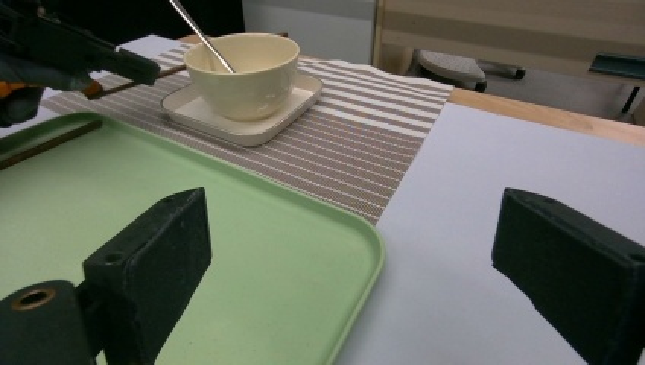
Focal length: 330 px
<question>Which vertical direction in the frame gets the glossy cream ceramic bowl near [245, 95] over to the brown-striped woven placemat near [341, 155]?</question>
<answer>down</answer>
<question>in the frame, does the brown-striped woven placemat near [341, 155] sit left or right of the plate near [184, 105]?</question>
<answer>right</answer>
<question>Is the glossy cream ceramic bowl near [245, 95] too wide for the fingers, given they open to 13 centimetres? (Y/N)</question>
<answer>N</answer>
